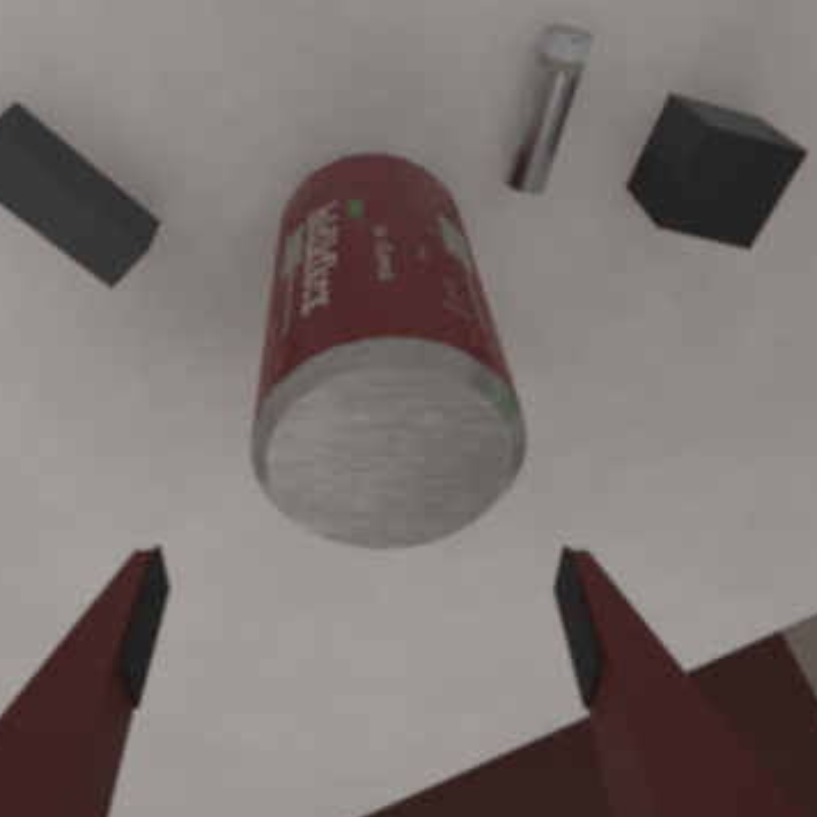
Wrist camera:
The cube located at <712, 170> lies roughly 0.17 metres from the fingertips.
For the fingers to line up with the block located at <60, 193>, the hand should shift 0.09 metres to the left.
Right now, the battery is 0.17 metres from the gripper tips.
The can lies roughly 0.04 metres from the fingertips.
Ignoring sideways offset, the block located at <60, 193> is ahead of the fingertips along the approach axis by 0.14 metres.
With the gripper as reference, the spot at pixel <104, 265> sits to the left.
